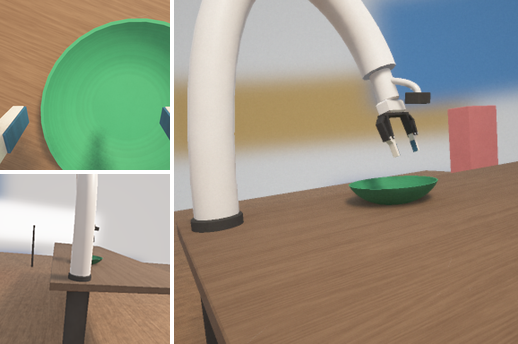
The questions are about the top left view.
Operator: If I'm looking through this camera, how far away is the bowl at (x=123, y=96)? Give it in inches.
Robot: Roughly 8 inches from the viewpoint.
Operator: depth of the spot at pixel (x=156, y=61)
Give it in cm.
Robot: Depth: 18 centimeters.
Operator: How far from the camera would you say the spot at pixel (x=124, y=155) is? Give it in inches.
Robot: I'd estimate 8 inches.
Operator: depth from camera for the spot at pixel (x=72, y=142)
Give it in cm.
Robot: Depth: 19 centimeters.
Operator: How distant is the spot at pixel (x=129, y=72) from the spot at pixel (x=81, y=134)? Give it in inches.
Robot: 4 inches
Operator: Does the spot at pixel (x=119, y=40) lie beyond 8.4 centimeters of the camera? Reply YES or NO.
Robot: YES
